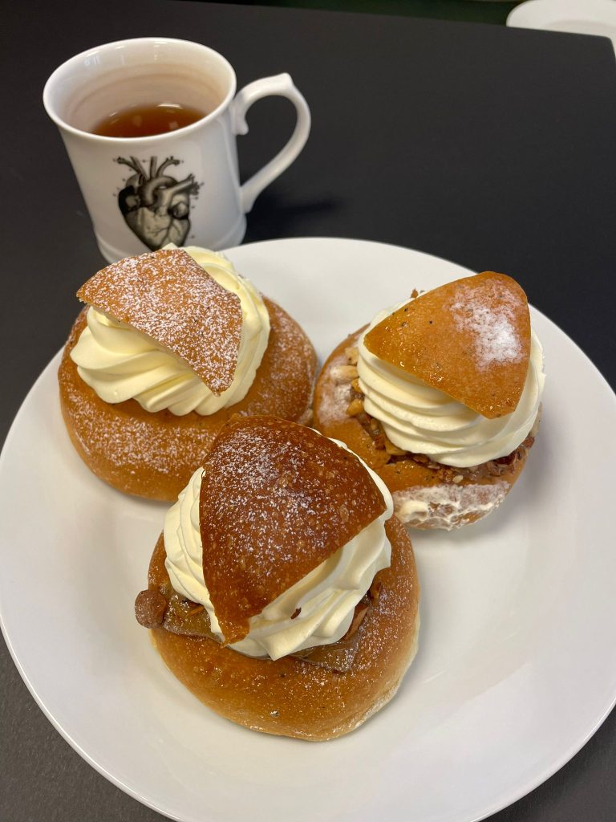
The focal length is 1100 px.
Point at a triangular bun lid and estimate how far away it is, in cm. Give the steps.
Position in the image: (275, 512)
Edge pixels: (216, 616), (319, 435)
Span in the image = sqrt((319 - 216)**2 + (616 - 435)**2) = 208 px
Physical span ~ 7.0 cm
Depth = focal length * physical span / span in the image = 1100 * 7.0 / 208 = 37.0 cm
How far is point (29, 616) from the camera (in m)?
0.431
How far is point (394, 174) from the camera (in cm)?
64.8
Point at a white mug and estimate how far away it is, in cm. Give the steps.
Position in the image: (168, 160)
Edge pixels: (55, 71), (252, 202)
Span in the image = sqrt((252 - 55)**2 + (202 - 71)**2) = 237 px
Physical span ~ 11.2 cm
Depth = focal length * physical span / span in the image = 1100 * 11.2 / 237 = 52.0 cm
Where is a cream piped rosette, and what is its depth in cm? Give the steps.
Position in the image: (298, 602)
Edge pixels: (165, 566), (369, 587)
Span in the image = sqrt((369 - 165)**2 + (587 - 566)**2) = 205 px
Physical span ~ 7.4 cm
Depth = focal length * physical span / span in the image = 1100 * 7.4 / 205 = 39.7 cm
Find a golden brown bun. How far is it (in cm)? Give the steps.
Position in the image: (296, 678)
Edge pixels: (190, 688), (416, 636)
Span in the image = sqrt((416 - 190)**2 + (688 - 636)**2) = 232 px
Physical span ~ 8.7 cm
Depth = focal length * physical span / span in the image = 1100 * 8.7 / 232 = 41.2 cm
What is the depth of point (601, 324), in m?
0.570
